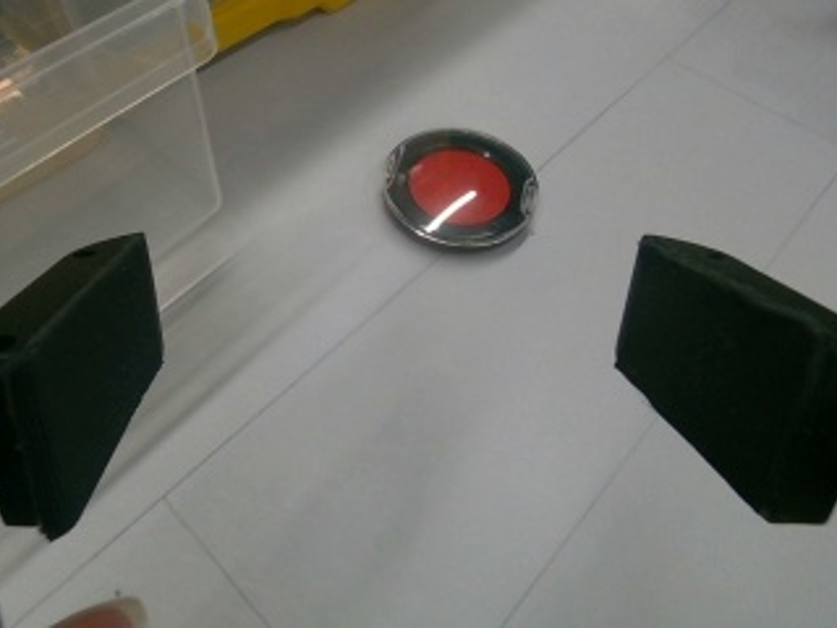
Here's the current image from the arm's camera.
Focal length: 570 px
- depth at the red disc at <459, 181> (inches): 9
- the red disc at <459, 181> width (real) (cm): 4
